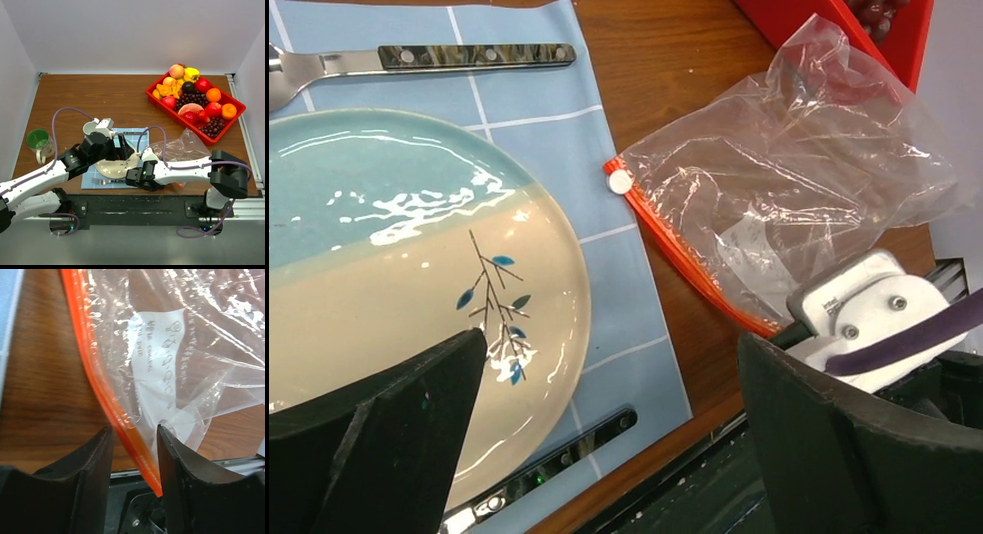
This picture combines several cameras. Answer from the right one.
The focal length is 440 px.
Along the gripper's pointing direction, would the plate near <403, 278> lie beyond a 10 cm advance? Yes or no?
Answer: No.
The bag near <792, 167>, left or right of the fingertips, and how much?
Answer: It's 13 cm to the right.
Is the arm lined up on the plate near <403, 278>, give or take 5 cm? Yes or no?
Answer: No.
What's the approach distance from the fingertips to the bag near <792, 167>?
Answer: Something like 20 cm.
